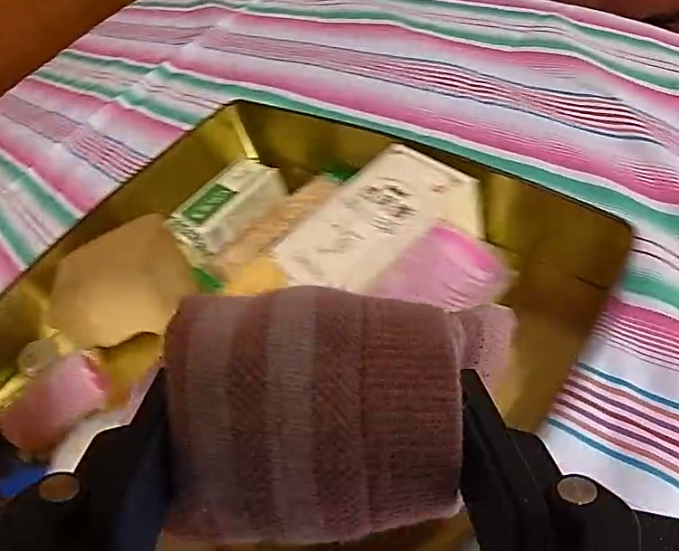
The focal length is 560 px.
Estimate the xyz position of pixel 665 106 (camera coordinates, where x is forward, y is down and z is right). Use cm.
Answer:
(30.7, -10.6, 21.5)

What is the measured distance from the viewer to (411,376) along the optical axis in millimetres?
97

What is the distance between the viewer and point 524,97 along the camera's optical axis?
0.347 meters

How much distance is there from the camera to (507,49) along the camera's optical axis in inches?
15.25

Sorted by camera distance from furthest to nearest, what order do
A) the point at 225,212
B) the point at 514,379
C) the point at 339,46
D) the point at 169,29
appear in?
the point at 169,29, the point at 339,46, the point at 225,212, the point at 514,379

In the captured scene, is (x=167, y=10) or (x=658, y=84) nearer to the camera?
(x=658, y=84)

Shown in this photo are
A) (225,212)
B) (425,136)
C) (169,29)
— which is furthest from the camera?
(169,29)

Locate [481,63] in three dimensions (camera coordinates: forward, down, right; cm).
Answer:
(38.4, -15.5, 10.7)

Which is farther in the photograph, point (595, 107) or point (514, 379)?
point (595, 107)

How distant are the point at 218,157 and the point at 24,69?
2.011 feet

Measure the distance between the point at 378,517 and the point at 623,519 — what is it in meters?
0.045

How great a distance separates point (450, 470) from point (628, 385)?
6.11 inches

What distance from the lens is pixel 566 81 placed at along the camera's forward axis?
1.122 ft

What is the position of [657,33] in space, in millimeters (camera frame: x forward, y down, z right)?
(360, -186, 257)

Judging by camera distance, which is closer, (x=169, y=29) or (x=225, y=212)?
(x=225, y=212)

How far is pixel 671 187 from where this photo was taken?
263 mm

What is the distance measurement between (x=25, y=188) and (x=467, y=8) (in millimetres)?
434

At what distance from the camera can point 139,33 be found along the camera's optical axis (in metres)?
0.615

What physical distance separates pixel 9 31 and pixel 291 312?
855 millimetres

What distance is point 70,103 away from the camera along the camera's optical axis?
545 millimetres

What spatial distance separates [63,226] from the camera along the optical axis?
15.60 inches

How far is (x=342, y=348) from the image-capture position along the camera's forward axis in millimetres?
99

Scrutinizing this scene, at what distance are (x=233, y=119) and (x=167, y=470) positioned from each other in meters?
0.296
